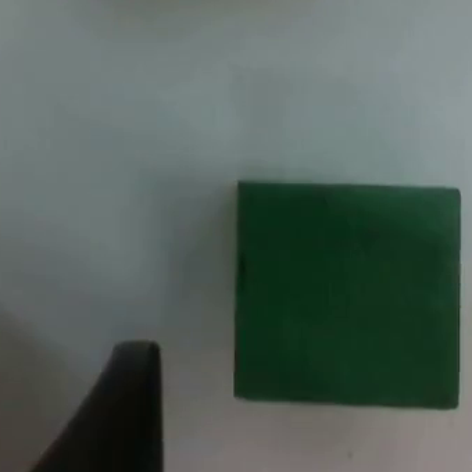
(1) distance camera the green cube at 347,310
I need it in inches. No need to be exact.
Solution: Around 7 in.
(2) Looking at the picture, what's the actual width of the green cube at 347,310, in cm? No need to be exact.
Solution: That'd be about 5 cm.
